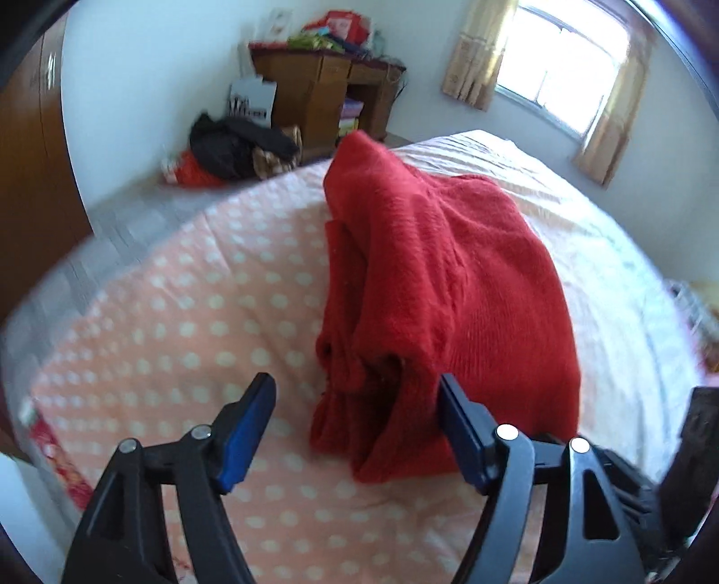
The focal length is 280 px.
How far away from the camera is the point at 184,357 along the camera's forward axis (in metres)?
0.140

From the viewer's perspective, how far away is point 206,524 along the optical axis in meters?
0.040

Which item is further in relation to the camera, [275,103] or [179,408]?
[275,103]

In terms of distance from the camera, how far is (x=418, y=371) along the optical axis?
9.6 centimetres

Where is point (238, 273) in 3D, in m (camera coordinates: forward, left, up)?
(0.171, 0.074, 0.023)

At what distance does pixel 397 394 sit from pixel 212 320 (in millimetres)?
115

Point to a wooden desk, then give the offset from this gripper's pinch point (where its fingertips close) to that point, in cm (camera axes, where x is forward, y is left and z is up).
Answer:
[324,90], offset (110.4, 15.1, 129.5)

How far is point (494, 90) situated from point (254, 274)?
2366 millimetres

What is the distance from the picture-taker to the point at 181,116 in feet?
3.583

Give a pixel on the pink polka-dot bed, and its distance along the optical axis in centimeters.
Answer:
[202, 315], 15.2 centimeters

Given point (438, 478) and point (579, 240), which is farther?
point (579, 240)

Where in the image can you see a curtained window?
(562, 68)

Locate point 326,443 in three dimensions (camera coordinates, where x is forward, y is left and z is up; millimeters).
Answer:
(123, 11, -66)

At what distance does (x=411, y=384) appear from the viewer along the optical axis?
98 mm

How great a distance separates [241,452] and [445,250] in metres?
0.134

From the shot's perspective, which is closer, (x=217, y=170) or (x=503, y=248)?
(x=503, y=248)

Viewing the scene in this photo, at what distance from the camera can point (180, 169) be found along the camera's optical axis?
1.161m

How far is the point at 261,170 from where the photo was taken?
126.0cm

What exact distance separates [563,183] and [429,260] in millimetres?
1354

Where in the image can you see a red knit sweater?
(450, 292)

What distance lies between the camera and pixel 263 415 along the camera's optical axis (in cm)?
9.9
